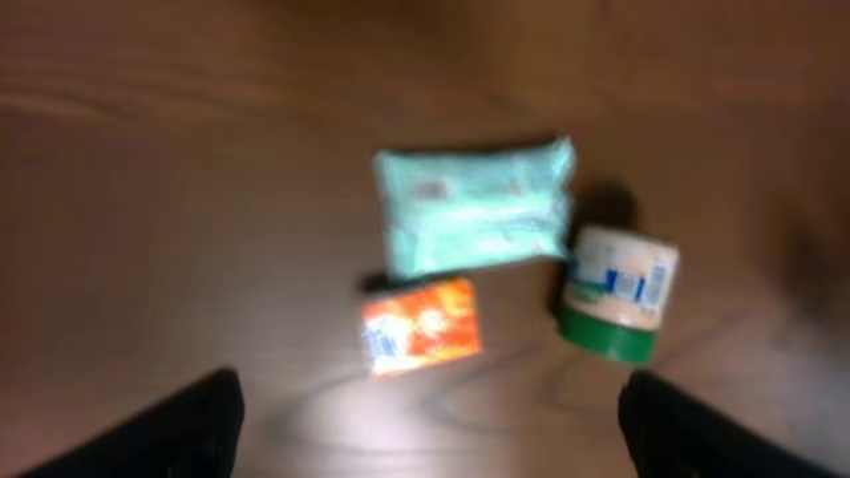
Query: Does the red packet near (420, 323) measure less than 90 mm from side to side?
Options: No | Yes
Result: Yes
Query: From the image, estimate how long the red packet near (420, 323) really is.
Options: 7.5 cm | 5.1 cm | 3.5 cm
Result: 7.5 cm
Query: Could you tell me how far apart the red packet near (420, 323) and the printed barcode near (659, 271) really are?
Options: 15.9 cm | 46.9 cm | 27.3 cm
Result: 15.9 cm
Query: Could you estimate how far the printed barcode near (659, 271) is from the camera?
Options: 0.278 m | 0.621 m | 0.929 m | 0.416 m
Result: 0.278 m
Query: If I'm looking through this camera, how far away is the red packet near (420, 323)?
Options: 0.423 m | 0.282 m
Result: 0.282 m
